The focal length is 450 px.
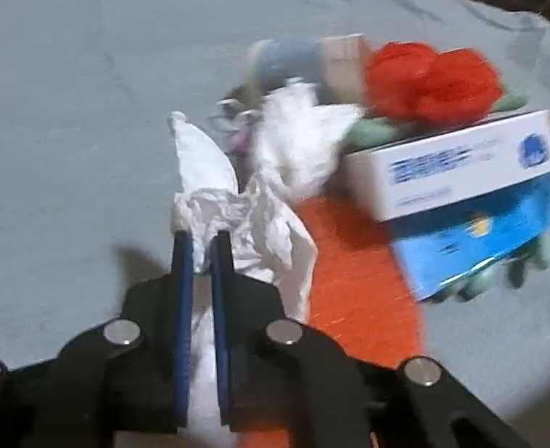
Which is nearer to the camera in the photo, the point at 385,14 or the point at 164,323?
the point at 164,323

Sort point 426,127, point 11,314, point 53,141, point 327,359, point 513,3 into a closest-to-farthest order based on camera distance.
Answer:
1. point 327,359
2. point 11,314
3. point 426,127
4. point 53,141
5. point 513,3

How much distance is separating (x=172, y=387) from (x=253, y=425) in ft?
0.052

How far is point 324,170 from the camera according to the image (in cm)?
22.1

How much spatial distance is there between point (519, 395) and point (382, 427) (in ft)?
0.532

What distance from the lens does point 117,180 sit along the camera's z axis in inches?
9.45

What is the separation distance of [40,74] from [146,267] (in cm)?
19.4

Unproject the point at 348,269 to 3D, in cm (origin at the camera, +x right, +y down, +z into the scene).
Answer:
(3.5, 2.2, 20.8)

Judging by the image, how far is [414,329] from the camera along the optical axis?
0.193 metres

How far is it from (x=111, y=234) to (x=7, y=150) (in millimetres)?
97

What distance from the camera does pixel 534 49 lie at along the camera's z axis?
1.370 feet

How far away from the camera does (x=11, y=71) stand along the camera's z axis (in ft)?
0.947

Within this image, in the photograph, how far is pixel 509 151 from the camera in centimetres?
19.4

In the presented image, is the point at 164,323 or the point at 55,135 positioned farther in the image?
the point at 55,135

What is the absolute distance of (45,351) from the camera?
17.1 cm

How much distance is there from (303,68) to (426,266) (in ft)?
0.412

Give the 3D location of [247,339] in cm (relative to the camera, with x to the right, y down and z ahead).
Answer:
(-0.5, 2.3, 8.5)

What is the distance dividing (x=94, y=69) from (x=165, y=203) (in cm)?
14.7

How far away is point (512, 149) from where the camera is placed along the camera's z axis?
19.4cm

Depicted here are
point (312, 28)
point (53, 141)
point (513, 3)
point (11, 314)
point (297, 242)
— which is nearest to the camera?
point (297, 242)

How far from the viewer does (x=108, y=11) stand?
0.368 m

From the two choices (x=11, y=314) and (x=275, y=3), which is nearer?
(x=11, y=314)

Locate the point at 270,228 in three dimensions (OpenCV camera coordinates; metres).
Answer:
(-0.001, 0.001, 0.132)
